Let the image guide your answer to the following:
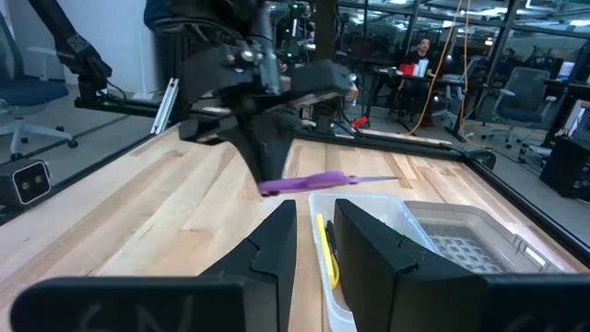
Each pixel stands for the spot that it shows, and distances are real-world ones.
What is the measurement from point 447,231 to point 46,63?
3.622 metres

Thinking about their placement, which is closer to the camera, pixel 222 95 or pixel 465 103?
pixel 222 95

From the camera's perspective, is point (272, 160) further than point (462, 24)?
No

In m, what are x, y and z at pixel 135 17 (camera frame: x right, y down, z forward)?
(-1.816, -1.690, 3.402)

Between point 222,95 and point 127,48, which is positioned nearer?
point 222,95

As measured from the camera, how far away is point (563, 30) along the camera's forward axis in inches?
140.37

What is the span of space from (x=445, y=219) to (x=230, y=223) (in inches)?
12.32

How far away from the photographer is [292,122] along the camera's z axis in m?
0.294

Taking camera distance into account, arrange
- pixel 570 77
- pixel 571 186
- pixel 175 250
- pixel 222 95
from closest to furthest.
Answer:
pixel 222 95
pixel 175 250
pixel 571 186
pixel 570 77

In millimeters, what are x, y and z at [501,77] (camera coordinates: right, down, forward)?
(2712, -1157, 3879)

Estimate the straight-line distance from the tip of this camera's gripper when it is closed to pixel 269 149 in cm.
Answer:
18.7

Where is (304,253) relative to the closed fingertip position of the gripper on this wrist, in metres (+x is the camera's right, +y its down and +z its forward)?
(0.002, 0.084, 0.241)

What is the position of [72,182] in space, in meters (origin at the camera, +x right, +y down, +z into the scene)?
(-0.327, 0.025, 0.439)

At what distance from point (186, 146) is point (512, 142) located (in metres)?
4.614

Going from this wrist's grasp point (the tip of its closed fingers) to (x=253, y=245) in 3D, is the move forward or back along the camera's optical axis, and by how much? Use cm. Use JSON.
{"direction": "back", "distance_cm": 3.9}

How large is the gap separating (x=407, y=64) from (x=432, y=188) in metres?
3.528

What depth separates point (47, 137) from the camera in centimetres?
260.0

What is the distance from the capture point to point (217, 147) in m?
0.631

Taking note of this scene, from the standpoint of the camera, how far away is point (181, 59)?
0.713 metres

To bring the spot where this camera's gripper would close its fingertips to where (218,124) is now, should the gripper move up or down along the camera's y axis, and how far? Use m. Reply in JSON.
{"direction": "up", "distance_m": 0.061}

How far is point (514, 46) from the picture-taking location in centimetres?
377.0

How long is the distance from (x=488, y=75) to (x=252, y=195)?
4285 millimetres

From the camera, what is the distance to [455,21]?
11.796ft

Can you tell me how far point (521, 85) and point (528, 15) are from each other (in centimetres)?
103.4

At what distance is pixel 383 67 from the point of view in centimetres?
385.9

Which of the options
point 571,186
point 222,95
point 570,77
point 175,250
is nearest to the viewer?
point 222,95

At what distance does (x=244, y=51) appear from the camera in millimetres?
247
